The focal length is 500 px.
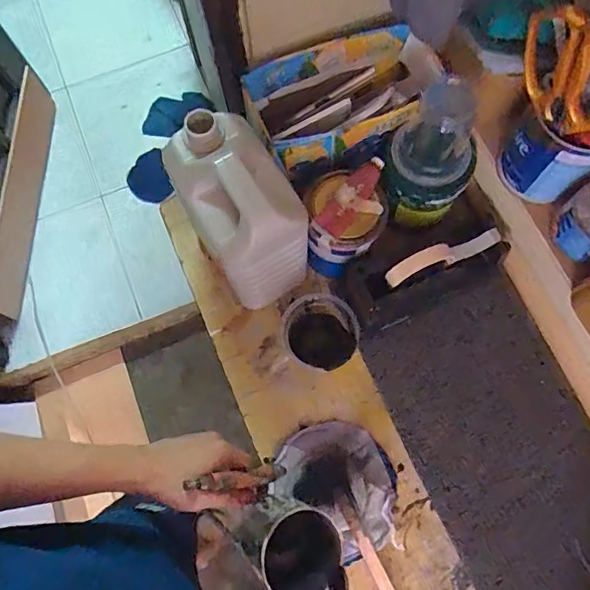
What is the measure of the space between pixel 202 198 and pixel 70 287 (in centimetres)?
102.4

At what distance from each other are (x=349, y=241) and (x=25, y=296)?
3.712 feet

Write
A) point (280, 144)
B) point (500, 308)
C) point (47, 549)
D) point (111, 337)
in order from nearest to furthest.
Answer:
point (47, 549) → point (280, 144) → point (500, 308) → point (111, 337)

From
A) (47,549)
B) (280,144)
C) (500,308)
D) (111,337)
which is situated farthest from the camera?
(111,337)

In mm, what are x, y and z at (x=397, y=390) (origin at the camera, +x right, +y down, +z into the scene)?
(136, 127, 663)

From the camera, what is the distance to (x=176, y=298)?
1.41m

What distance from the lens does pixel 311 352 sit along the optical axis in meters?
0.66

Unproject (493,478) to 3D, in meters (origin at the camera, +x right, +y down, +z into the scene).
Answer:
(0.247, 0.228, 0.620)

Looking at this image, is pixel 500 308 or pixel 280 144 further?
pixel 500 308

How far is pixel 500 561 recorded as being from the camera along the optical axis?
0.60 m

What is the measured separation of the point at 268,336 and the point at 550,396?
37.1 centimetres

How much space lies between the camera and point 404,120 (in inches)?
24.04

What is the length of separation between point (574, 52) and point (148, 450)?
1.760 ft

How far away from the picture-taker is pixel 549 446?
61.7 cm

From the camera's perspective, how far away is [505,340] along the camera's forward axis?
2.154ft

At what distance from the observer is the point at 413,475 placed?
0.64 meters

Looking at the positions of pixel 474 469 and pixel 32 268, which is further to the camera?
pixel 32 268

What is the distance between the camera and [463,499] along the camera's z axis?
0.62m

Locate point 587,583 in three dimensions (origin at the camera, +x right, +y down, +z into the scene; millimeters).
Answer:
(340, 336, 580)

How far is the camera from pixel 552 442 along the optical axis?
61.6 centimetres

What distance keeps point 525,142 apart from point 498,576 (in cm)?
50.7

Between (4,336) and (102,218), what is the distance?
1.401 feet

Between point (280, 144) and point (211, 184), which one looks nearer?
point (211, 184)
